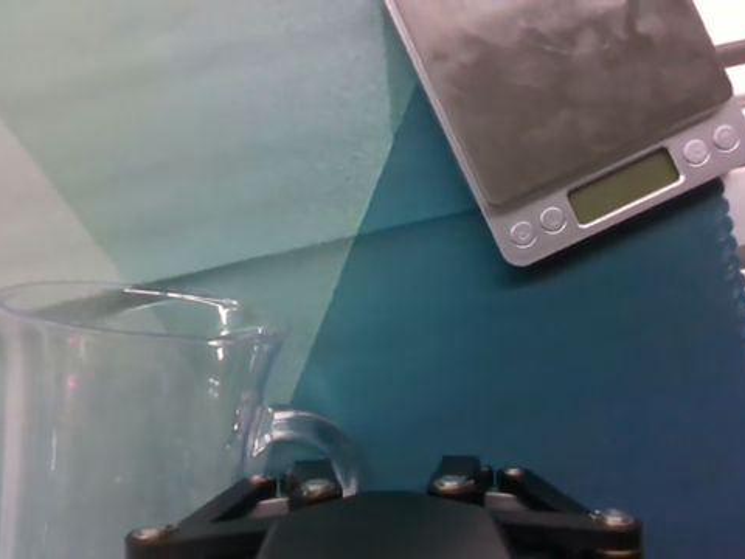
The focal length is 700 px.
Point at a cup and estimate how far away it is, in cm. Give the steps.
Location: (142, 421)
Edges: (7, 422), (308, 413)
Span in pixels = √((308 - 7)² + (422 - 413)²) = 301 px
Physical span ≈ 11.5 cm
Depth = focal length × physical span / span in pixels = 700 × 11.5 / 301 = 26.7 cm
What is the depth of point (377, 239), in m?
0.27
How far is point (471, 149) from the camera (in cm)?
26.1
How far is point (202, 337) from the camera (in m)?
0.26
